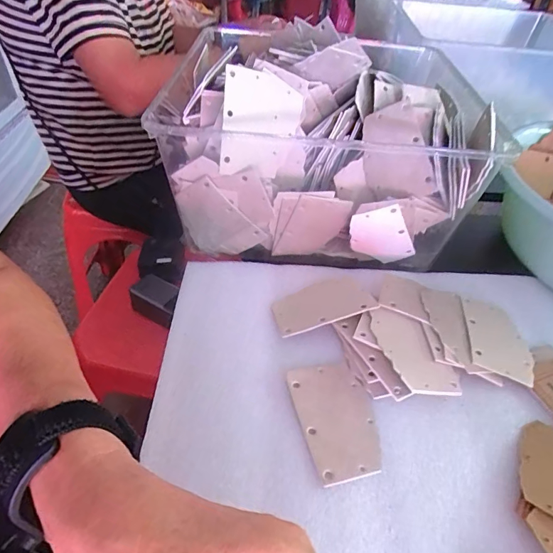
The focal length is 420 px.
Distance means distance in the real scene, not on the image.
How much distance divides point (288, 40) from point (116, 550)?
0.549m

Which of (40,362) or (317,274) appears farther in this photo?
(317,274)

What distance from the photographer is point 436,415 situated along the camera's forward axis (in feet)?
1.012

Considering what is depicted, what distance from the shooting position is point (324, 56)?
39.4 cm

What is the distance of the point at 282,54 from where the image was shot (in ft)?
1.401

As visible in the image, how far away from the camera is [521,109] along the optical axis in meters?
0.770

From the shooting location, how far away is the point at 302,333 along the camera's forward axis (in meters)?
0.347

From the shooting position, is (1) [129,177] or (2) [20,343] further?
(1) [129,177]

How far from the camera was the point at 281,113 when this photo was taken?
0.366 meters

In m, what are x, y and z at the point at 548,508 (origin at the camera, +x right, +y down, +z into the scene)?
(0.164, 0.140, 0.252)

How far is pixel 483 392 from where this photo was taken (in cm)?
31.9

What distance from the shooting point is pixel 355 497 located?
0.261 metres

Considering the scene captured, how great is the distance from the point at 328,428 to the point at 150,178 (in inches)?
29.14

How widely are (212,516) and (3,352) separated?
158mm

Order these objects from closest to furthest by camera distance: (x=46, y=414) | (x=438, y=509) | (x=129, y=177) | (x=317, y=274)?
(x=46, y=414), (x=438, y=509), (x=317, y=274), (x=129, y=177)

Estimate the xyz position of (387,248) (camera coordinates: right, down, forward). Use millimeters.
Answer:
(109, -28, 412)

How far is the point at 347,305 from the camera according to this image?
351 millimetres

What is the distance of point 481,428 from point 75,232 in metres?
1.019

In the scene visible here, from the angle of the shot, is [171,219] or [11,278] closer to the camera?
[11,278]

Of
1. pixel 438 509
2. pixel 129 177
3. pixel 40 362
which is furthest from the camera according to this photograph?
pixel 129 177

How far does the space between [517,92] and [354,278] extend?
59.0 cm

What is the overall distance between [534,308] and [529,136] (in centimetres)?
22.2

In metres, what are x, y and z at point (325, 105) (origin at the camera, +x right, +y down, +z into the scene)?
(0.049, -0.173, 0.422)
